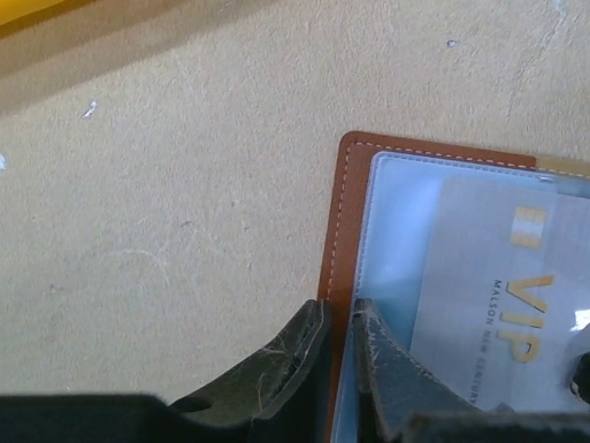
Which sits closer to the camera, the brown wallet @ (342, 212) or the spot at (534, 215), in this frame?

The spot at (534, 215)

